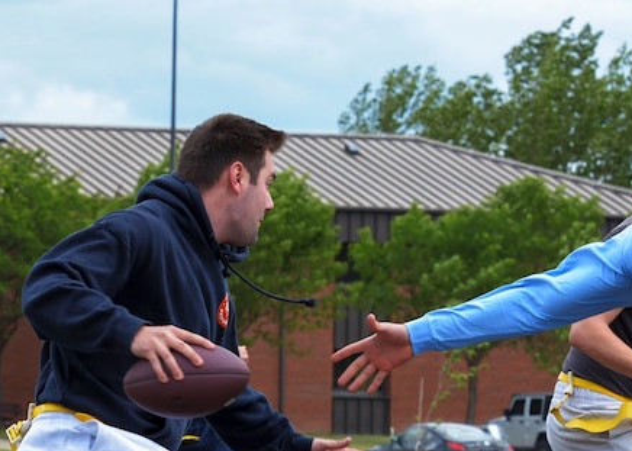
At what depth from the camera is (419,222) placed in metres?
62.6

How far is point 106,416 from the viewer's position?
5.54 meters

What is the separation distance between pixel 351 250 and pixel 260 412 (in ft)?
187

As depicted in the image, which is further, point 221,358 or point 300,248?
point 300,248

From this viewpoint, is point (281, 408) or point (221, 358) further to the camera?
point (281, 408)

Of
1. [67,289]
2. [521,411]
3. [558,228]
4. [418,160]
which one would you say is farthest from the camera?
[418,160]

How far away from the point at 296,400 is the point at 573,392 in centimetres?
6546

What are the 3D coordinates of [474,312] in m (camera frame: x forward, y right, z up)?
(6.11, 0.49, -0.27)

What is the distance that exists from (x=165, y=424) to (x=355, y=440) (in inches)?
2328

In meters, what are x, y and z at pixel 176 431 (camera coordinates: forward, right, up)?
(5.79, -0.42, -0.61)

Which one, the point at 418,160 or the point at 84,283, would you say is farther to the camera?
the point at 418,160

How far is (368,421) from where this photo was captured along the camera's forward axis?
7412 cm

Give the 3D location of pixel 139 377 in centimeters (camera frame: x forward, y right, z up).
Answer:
(532, -48, -41)

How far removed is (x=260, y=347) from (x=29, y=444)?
6284 cm

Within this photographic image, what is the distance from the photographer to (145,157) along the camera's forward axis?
236ft

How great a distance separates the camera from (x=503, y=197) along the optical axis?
63992 mm

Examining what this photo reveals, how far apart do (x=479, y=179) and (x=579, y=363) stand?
69.2 m

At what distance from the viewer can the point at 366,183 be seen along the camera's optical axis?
73789 mm

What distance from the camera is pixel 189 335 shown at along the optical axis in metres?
5.34

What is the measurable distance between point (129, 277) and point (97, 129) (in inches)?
2736

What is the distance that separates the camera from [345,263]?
63.4 metres

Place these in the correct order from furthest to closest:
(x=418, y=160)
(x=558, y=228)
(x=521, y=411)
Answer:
(x=418, y=160) → (x=558, y=228) → (x=521, y=411)

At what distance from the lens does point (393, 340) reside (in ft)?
20.0
